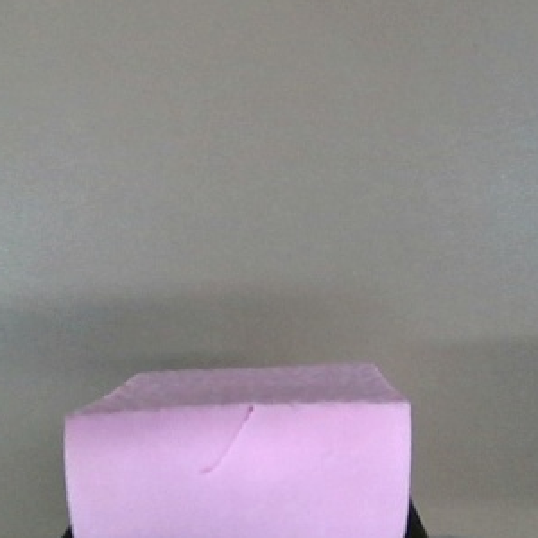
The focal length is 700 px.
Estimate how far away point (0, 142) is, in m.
0.323
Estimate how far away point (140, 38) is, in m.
0.314
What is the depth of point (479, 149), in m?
0.294
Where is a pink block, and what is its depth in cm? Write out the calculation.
Position in the image: (237, 497)
Endpoints: (72, 518), (406, 518)
Size in the image = 406 - 72 = 334 px
Physical size ≈ 5.7 cm
Distance = focal length × physical size / size in the image = 700 × 5.7 / 334 = 11.9 cm
